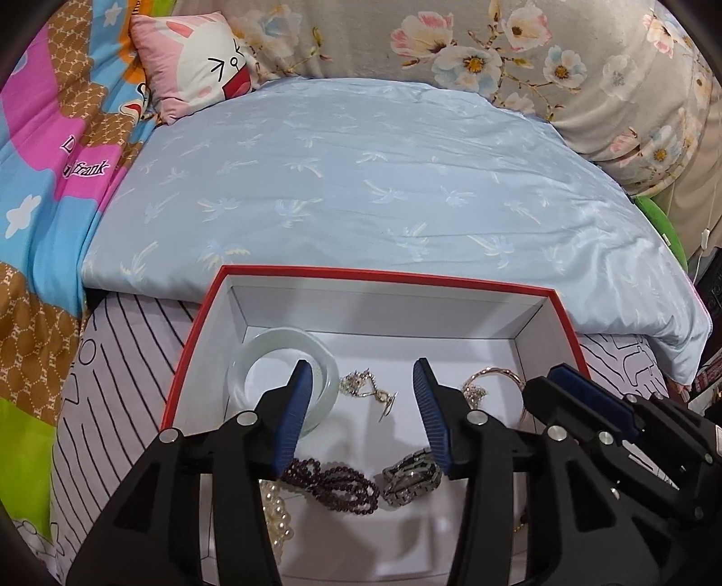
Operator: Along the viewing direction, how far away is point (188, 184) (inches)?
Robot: 10.2 in
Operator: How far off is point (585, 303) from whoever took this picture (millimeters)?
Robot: 206 mm
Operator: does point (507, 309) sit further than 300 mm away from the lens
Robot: No
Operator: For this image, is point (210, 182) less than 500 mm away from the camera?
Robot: Yes
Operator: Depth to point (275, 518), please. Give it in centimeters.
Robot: 10.5 cm
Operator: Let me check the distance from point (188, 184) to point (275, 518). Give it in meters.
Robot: 0.329 m
